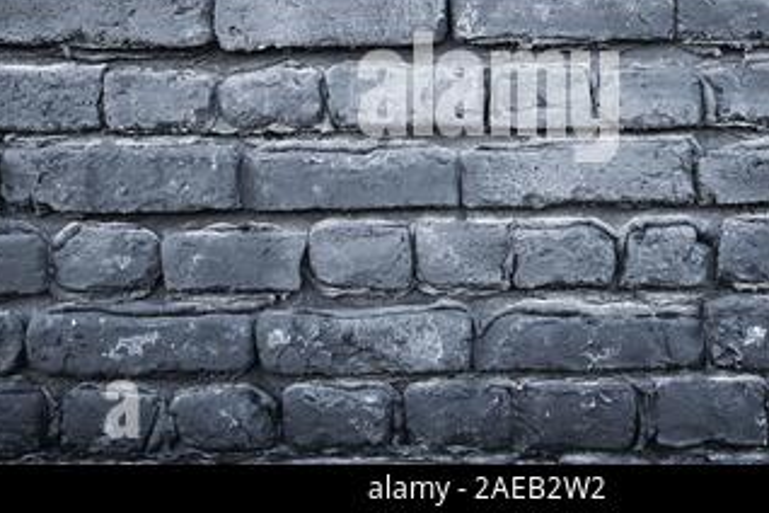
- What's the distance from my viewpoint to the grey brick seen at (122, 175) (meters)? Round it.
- ~0.83 m
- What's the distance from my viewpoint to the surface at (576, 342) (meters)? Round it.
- ~0.84 m
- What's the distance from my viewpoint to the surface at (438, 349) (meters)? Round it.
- ~0.84 m
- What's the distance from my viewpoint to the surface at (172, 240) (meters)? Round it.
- ~0.83 m
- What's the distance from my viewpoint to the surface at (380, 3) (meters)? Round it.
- ~0.83 m
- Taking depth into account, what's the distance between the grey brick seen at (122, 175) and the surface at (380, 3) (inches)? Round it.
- ~11 in
